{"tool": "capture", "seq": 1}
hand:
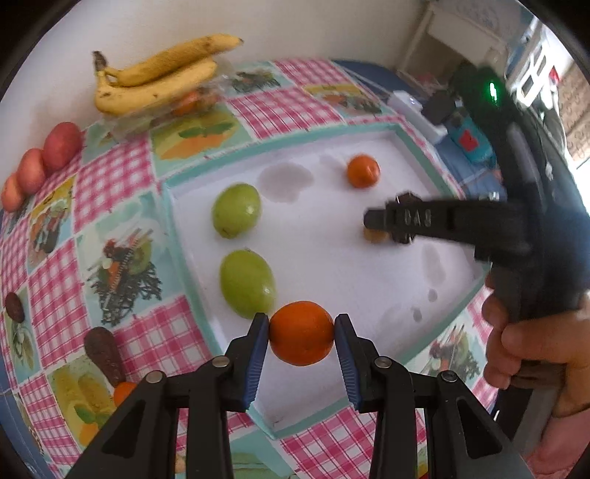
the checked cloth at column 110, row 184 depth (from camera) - 7.1 inches.
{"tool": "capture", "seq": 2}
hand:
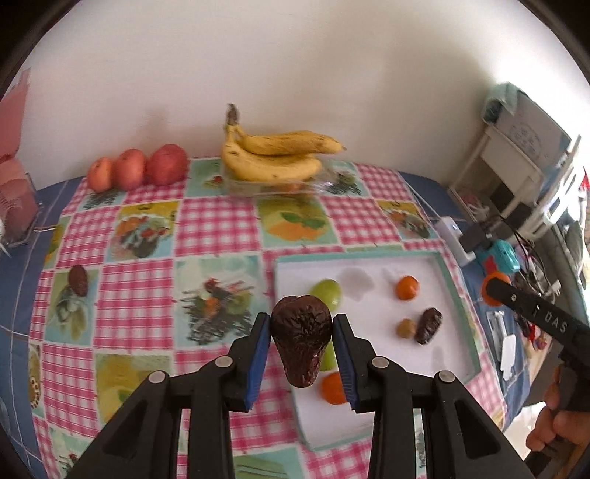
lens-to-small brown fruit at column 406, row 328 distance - 10.1 inches.
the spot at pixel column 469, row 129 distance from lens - 16.9 inches.
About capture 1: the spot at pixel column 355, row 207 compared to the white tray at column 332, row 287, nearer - The white tray at column 332, row 287.
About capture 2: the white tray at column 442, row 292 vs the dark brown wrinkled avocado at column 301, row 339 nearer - The dark brown wrinkled avocado.
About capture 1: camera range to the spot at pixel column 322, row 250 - 7.6 inches.
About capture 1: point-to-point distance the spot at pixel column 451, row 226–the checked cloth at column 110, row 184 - 11.9 inches.
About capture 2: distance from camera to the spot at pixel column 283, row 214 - 13.6 inches.
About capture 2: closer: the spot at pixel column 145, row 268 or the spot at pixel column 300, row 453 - The spot at pixel column 300, row 453.
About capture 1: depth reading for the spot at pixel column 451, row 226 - 2.8 inches.
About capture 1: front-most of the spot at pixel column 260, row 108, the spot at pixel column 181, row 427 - The spot at pixel column 181, row 427.
